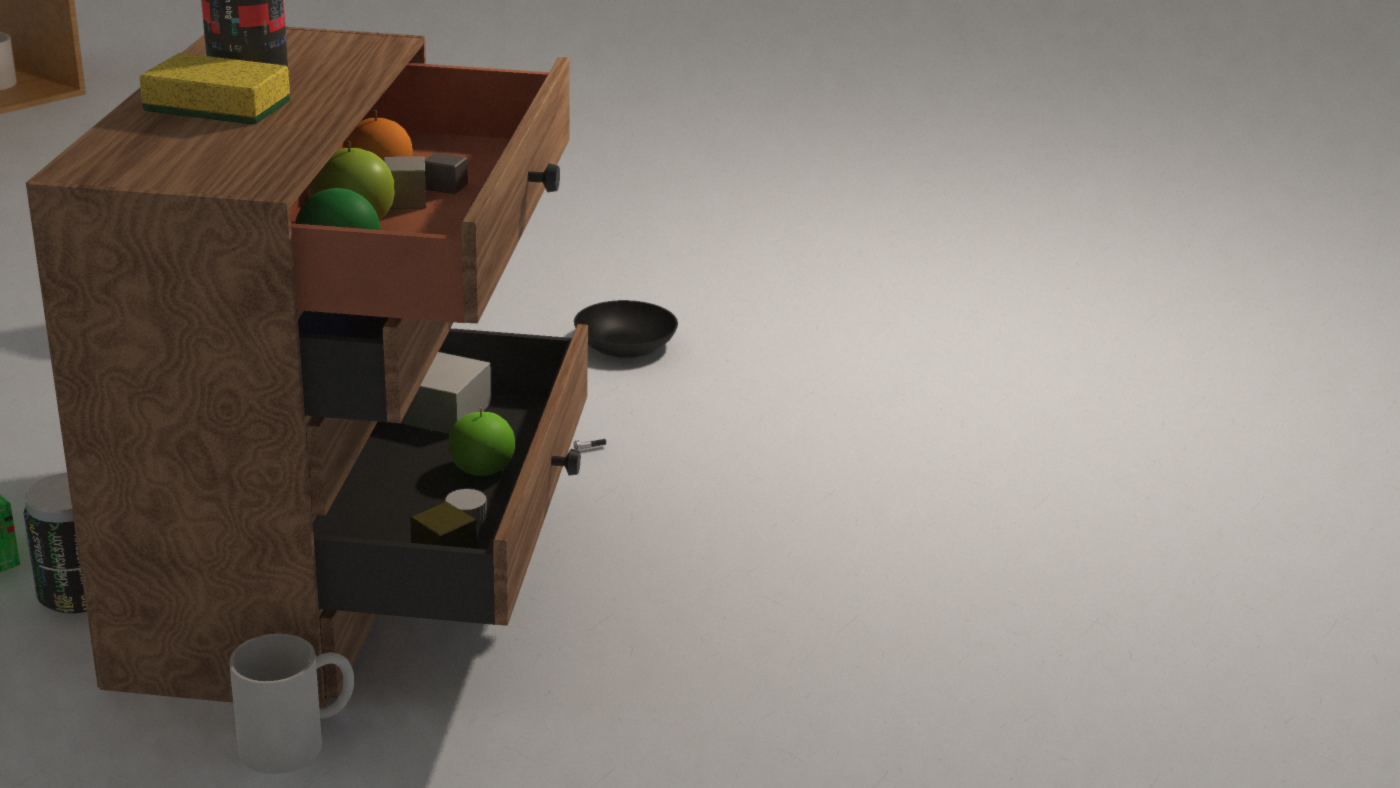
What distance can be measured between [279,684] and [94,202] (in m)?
0.446

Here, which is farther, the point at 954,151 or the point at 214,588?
the point at 954,151

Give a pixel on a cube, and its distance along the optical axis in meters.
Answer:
(408, 181), 1.757 meters

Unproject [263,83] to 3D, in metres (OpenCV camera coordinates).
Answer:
(-0.397, -0.282, 1.677)

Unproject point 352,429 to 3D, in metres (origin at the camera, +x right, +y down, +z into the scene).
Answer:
(-0.326, 0.033, 1.728)

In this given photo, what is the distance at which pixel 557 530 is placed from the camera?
6.730ft

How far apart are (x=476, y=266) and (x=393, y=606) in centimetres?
36.0

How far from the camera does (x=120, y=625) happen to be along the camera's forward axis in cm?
172.9

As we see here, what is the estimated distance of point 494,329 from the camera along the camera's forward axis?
2498 millimetres

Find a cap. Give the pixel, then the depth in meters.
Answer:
(470, 503), 1.840 meters

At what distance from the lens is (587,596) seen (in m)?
1.938

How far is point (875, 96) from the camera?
343.5cm

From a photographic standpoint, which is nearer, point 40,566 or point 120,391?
point 120,391

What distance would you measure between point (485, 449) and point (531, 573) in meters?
0.162

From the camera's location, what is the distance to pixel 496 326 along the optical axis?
8.224 ft

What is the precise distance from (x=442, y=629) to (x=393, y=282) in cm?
46.8

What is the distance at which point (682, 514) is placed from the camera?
6.860 ft

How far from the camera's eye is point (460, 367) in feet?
6.674

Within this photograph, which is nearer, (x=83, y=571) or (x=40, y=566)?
(x=83, y=571)
